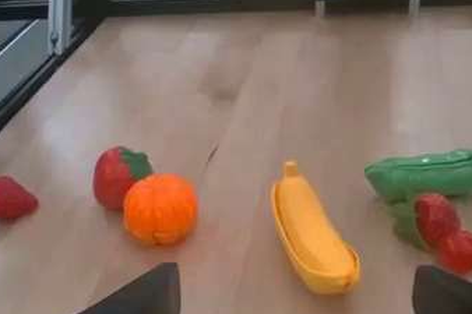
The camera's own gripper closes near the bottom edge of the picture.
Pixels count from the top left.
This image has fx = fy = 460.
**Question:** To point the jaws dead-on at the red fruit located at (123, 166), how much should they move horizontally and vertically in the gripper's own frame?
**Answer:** 10.5 centimetres to the left, 2.3 centimetres down

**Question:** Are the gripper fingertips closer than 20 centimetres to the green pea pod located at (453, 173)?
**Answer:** no

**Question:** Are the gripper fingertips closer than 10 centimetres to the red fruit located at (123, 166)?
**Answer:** no

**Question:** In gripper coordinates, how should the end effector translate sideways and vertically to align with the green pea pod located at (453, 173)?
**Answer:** 12.5 centimetres to the right, 2.1 centimetres down

